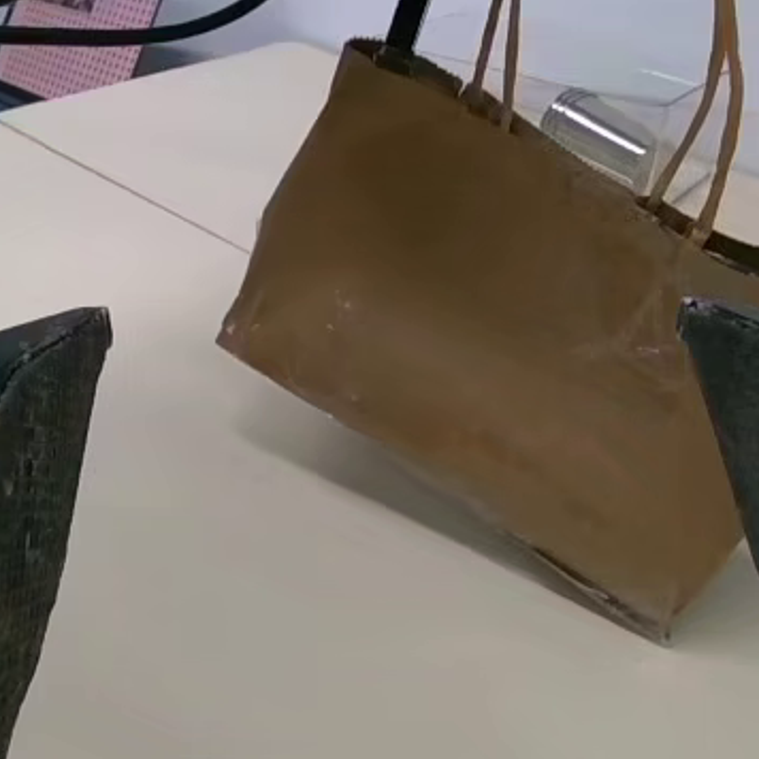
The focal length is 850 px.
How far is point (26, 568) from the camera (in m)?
0.075
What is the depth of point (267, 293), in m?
0.333
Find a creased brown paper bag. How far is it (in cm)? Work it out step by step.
Location: (553, 352)
Edges: (448, 488), (599, 175)
Apparent size = sqrt((599 - 448)**2 + (488 - 175)**2) = 348 px
True size ~ 12.6 cm
Depth = focal length * true size / apparent size = 850 * 12.6 / 348 = 30.8 cm
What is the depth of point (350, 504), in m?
0.345
